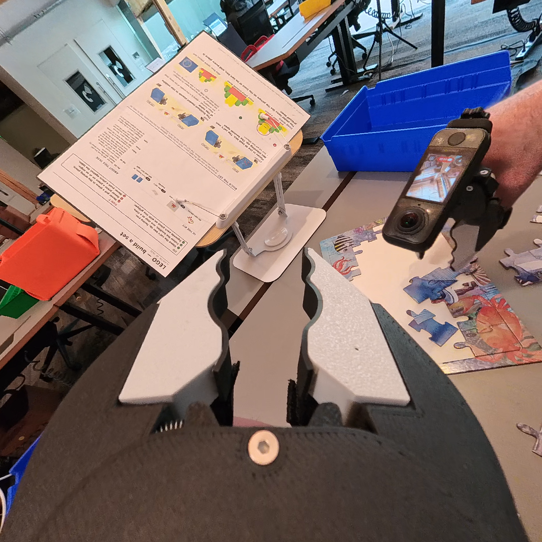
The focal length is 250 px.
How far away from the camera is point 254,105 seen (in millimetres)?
504

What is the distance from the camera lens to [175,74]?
19.28 inches

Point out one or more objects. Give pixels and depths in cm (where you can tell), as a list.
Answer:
- board (385,276): 42.1 cm
- white stand (266,253): 59.4 cm
- blue bin (417,126)
- orange box (45,253): 125.0 cm

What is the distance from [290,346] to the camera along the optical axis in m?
0.423

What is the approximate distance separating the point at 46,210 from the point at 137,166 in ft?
11.984

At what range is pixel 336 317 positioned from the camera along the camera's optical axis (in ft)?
0.283

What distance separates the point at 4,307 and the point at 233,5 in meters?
4.307

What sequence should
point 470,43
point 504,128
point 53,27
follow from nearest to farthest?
point 504,128
point 470,43
point 53,27

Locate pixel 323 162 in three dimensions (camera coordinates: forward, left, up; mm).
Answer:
(721, -152, 310)

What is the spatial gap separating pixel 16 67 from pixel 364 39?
634.0 centimetres

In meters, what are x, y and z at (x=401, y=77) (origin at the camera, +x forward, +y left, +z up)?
(0.587, -0.301, 0.445)

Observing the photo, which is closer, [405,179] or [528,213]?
[528,213]

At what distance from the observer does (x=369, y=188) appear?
1.867ft

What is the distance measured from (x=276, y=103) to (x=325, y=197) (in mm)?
231

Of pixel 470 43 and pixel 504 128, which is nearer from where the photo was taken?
pixel 504 128

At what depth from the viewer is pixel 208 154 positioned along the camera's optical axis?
46.9 cm

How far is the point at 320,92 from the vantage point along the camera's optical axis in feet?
10.141

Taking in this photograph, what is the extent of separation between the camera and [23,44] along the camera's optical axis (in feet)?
15.556
